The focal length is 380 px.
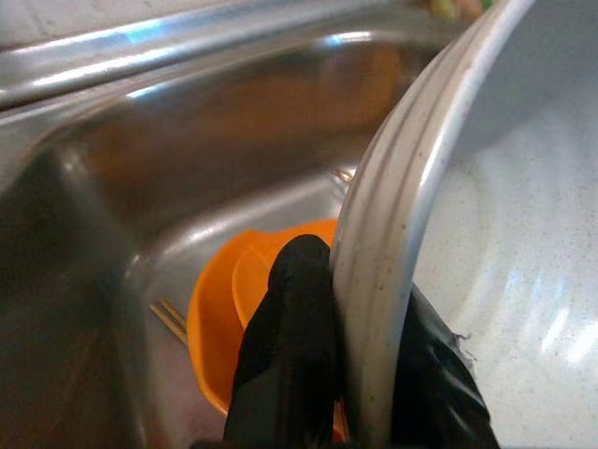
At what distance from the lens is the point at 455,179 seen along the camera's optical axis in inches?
4.92

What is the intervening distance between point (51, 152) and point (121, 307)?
4.80 inches

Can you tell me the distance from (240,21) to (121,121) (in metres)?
0.156

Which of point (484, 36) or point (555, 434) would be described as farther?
point (555, 434)

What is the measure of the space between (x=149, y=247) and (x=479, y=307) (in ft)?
0.870

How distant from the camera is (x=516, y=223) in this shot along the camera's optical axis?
0.464 ft

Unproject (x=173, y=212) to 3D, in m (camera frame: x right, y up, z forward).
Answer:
(-0.115, 0.012, 0.331)

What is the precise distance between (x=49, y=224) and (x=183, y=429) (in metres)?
0.162

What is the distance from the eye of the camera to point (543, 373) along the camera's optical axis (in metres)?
0.147

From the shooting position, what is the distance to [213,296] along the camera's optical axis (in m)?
0.249

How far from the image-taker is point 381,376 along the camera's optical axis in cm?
5.9

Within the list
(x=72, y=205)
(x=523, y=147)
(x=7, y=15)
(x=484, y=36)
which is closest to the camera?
(x=484, y=36)

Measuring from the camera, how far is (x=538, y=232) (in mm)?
143

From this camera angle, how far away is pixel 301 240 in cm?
8.9

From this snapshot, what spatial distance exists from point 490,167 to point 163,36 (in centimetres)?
31.3

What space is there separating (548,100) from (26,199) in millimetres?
267

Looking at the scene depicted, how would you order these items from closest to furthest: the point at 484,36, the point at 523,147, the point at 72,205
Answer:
the point at 484,36
the point at 523,147
the point at 72,205

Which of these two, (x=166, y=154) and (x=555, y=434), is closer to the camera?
(x=555, y=434)

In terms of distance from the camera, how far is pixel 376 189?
6.5 cm

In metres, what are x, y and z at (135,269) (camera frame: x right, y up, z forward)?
(-0.139, -0.036, 0.310)

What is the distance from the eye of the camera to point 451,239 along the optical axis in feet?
0.442

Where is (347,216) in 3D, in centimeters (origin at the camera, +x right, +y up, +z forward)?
(0.8, 0.2, 7.2)
